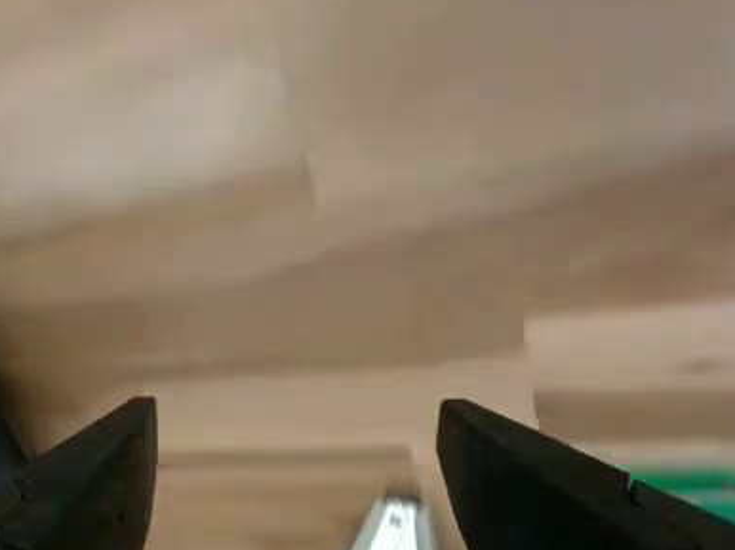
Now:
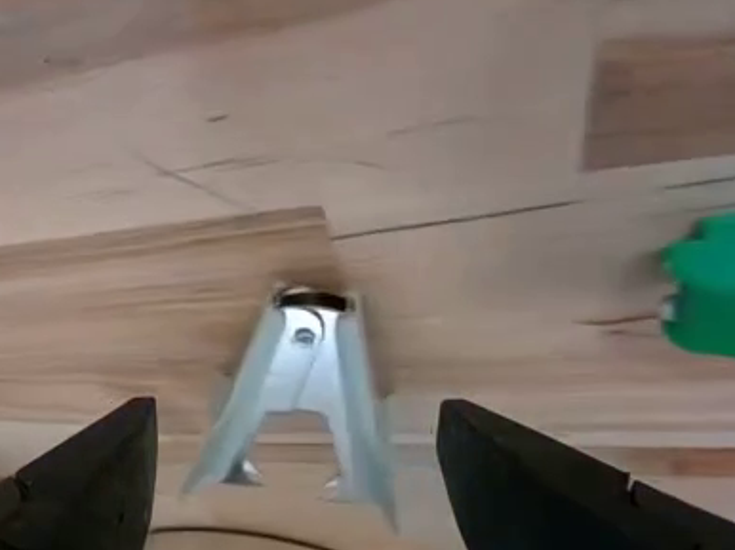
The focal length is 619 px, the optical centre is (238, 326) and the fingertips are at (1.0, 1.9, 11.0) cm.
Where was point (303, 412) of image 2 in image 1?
out of view
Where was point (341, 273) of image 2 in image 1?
[418, 486]
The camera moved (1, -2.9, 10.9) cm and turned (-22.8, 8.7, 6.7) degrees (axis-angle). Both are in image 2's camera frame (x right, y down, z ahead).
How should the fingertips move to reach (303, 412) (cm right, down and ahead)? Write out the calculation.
Same point in image 1: out of view, so can't triangulate
Estimated depth ~ 17.2 cm
Right of the camera = (x - centre x) * depth / focal length = (303 - 238) * 17.2 / 619 = 1.8 cm
Down from the camera = (y - centre y) * depth / focal length = (412 - 326) * 17.2 / 619 = 2.4 cm
From the fingertips = (right, down, depth) - fingertips = (1.8, 2.4, 17.2) - (1.0, 1.9, 11.0) = (0.8, 0.5, 6.2) cm
Would closing now pinch that exact spot? no
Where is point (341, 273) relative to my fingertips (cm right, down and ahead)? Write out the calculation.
Same point in image 1: (418, 486)
Lens distortion: small
With the camera's turn undone = (418, 486) rotated by (22.8, -8.7, -6.7) degrees = (319, 219)
Shift in y = 219 - 273 = -54 px
Pixels from centre = 219 - 326 = -107 px
Depth = (focal length * move down - pixels from centre * move ahead) / shift = (619 * (-2.9) - (-107) * 10.9) / (-54) = (-1795.1 - (-1166.3)) / (-54) = -628.8 / (-54) = 11.6 cm
Right of the camera = (x - centre x) * depth / focal length = (341 - 238) * 11.6 / 619 = 1.9 cm
Down from the camera = (y - centre y) * depth / focal length = (273 - 326) * 11.6 / 619 = -1.0 cm
From the fingertips = (right, down, depth) - fingertips = (1.9, -1.0, 11.6) - (1.0, 1.9, 11.0) = (0.9, -2.9, 0.6) cm
Would closing now pinch that exact spot? no
